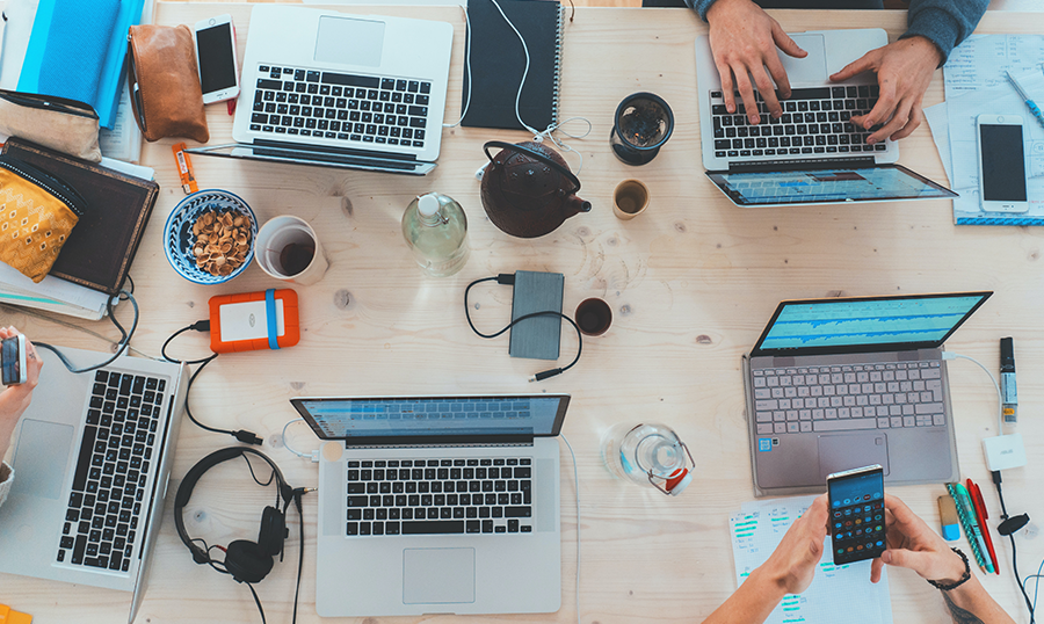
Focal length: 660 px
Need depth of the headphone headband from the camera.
976 millimetres
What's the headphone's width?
165 millimetres
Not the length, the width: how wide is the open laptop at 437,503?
350 millimetres
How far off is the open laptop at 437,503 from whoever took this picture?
970 millimetres
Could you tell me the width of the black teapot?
148 millimetres
